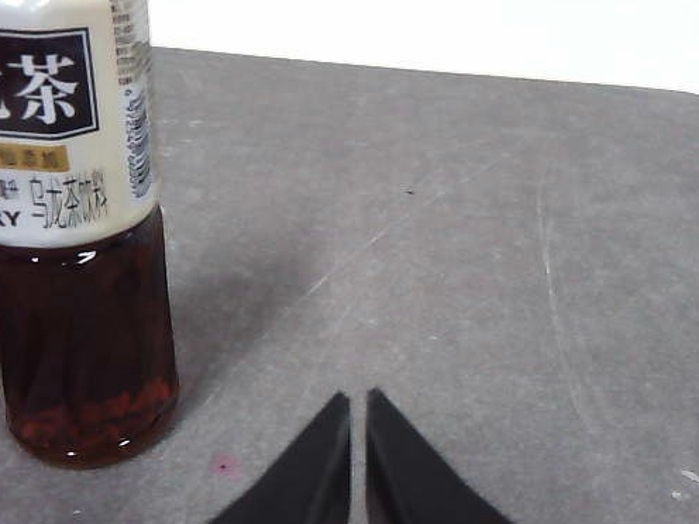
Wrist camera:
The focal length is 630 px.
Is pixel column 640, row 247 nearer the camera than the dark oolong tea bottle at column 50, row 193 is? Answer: no
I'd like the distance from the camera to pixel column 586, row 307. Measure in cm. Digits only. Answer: 35.9
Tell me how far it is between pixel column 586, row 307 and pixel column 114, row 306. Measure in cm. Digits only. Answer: 25.8
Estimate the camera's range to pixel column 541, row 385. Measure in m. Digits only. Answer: 0.303
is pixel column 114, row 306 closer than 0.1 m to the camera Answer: no
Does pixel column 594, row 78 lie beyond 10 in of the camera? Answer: yes
